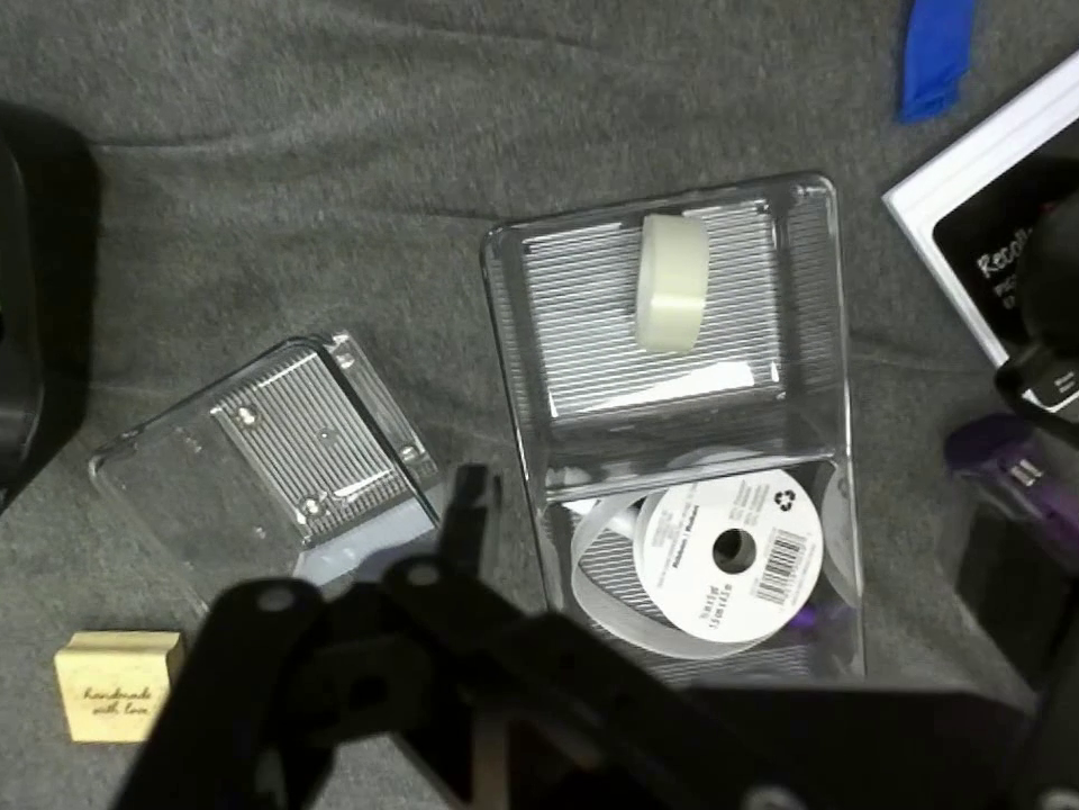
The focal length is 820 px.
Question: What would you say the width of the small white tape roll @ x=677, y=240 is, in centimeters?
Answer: About 2.7 centimeters, judging by the image.

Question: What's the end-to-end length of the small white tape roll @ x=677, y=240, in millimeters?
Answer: Estimated 53 millimeters.

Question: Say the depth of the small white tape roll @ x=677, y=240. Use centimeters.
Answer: I'd estimate 30.7 centimeters.

